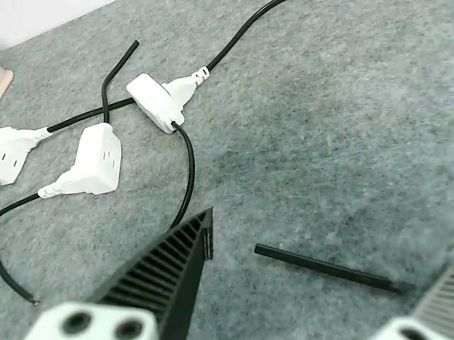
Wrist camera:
Hey, how wide's the white plastic outlet block located at (150,95)? Use cm. Return JSON. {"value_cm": 2.2}
What's the as-the-crow-flies distance from the white plug located at (93,173) to the white plastic outlet block located at (150,95)? Use cm. Return JSON. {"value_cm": 6.9}
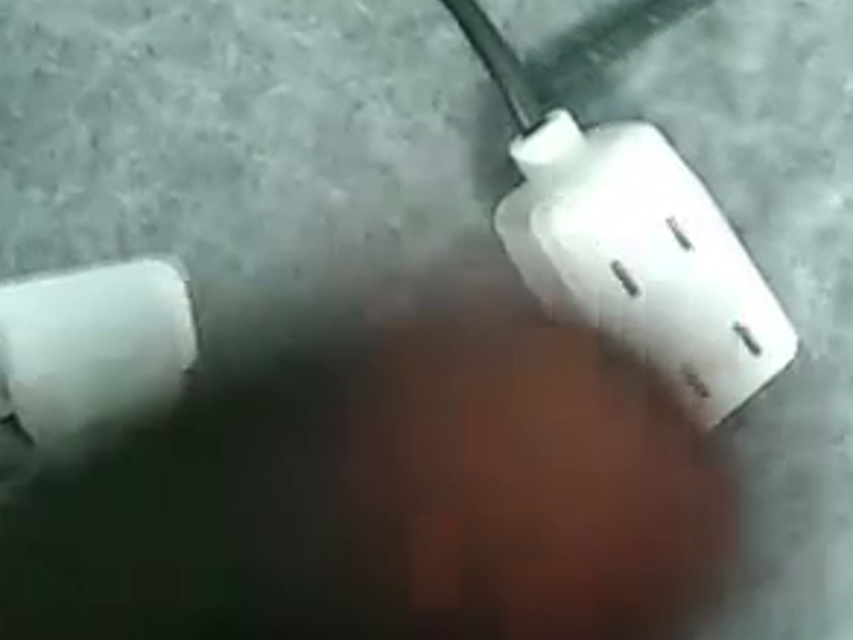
Hey, how wide's the white plug located at (611,232)? Use cm. Return JSON. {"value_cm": 2.9}
